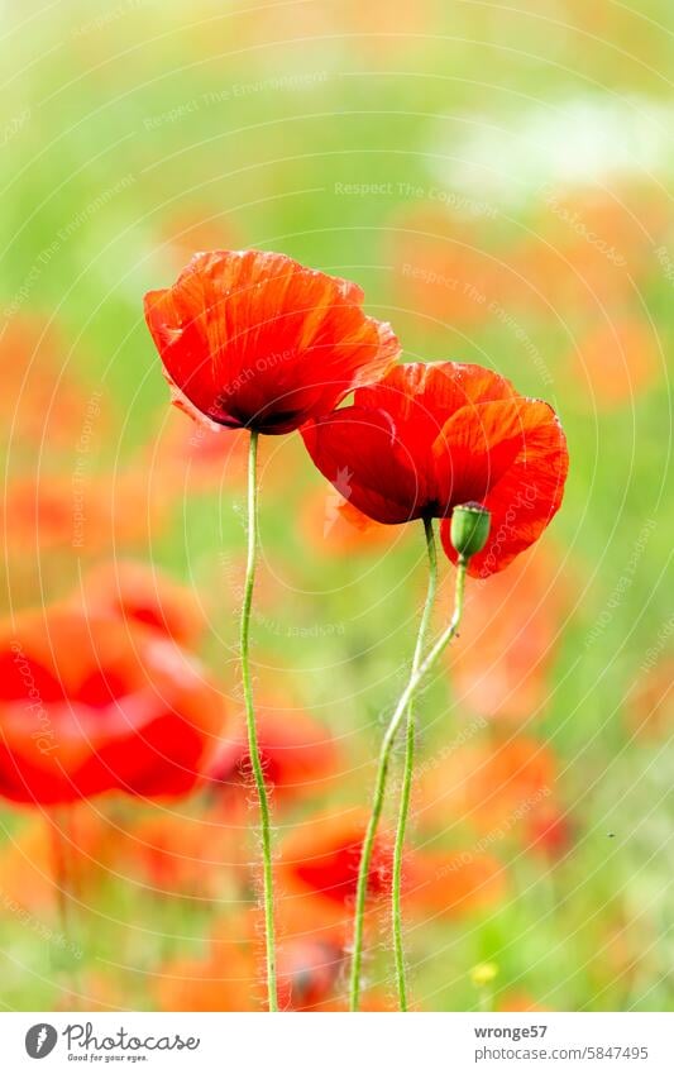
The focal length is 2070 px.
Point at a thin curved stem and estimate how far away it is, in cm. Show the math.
Pixel: (251, 725)
Edges: (251, 437), (271, 1008)
Size in pixels = √((271 − 251)² + (1008 − 437)²) = 571 px
Real size ≈ 15.2 cm
Distance = focal length × real size / size in pixels = 2070 × 15.2 / 571 = 55.1 cm
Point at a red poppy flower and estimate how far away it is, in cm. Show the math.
Pixel: (447, 453)
Edges: (310, 423), (563, 481)
Size in pixels = √((563 − 310)² + (481 − 423)²) = 260 px
Real size ≈ 7.4 cm
Distance = focal length × real size / size in pixels = 2070 × 7.4 / 260 = 58.9 cm
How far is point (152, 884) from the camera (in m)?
0.857
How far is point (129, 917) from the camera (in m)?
0.858
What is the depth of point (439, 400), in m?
0.577
